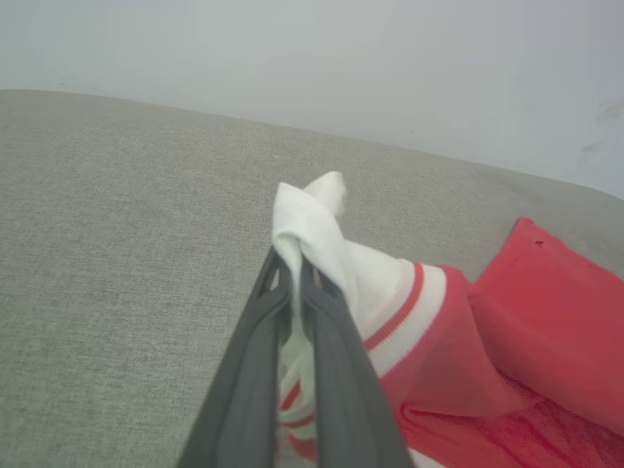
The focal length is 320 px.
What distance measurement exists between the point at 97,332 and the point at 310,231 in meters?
0.170

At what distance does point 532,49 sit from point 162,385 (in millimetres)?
763

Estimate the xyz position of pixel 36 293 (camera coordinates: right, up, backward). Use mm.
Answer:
(-171, -37, -192)

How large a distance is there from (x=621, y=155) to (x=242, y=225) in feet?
3.103

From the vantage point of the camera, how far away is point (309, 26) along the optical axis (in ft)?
1.724

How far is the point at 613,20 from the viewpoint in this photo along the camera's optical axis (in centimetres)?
53.7

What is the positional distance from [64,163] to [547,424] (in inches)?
17.06

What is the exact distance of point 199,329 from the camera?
7.87 inches

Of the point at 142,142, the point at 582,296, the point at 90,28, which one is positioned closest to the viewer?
the point at 582,296

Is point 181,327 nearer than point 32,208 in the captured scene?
Yes

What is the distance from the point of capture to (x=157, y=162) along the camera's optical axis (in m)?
0.312

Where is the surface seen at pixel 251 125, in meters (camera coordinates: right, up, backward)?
(-0.083, 0.150, -0.433)

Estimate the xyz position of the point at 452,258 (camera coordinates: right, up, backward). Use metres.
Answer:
(0.129, -0.022, -0.295)

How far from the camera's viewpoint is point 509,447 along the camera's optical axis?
0.634ft

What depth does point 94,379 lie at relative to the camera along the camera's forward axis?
0.169 m

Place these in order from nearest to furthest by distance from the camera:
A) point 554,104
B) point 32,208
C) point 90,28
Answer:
point 32,208, point 90,28, point 554,104

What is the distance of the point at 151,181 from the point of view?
0.289m

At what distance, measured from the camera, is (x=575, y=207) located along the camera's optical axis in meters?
0.451

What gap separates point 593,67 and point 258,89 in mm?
661

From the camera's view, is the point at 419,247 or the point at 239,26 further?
the point at 239,26

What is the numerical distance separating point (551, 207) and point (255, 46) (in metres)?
0.530

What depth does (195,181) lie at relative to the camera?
0.301 m

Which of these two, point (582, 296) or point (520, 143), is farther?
point (520, 143)
